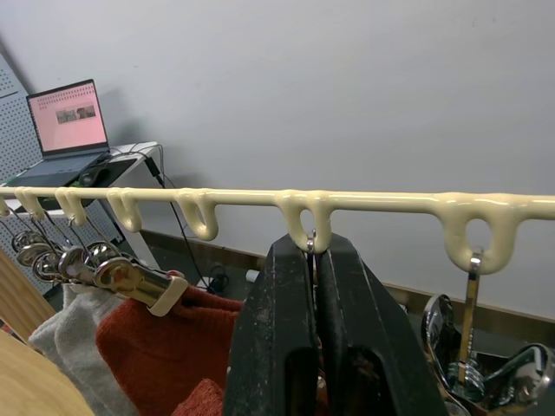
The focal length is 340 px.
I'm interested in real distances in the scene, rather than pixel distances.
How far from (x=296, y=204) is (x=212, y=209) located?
0.027 m

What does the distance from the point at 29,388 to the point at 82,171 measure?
76.7 centimetres

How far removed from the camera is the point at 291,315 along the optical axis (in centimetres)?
6.3

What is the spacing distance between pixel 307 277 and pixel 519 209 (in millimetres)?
46

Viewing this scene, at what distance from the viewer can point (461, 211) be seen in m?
0.073

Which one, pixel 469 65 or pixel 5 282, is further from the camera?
pixel 469 65

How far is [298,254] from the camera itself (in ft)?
0.270

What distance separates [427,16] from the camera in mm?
628

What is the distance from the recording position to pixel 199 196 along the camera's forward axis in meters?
0.096

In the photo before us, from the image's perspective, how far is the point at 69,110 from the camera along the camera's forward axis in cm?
108.7

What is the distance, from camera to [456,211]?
7.4 centimetres

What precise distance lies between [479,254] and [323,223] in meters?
0.036

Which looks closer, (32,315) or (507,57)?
(32,315)

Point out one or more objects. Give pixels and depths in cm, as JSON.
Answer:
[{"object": "laptop", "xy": [69, 117], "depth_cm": 109.3}]

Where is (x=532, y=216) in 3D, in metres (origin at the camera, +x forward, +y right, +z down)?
(0.070, 0.053, 0.002)

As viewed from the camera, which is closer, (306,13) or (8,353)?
(8,353)

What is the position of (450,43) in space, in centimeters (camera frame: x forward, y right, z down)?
(63.4, 32.6, -31.0)

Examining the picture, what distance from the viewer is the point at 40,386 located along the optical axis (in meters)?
0.372
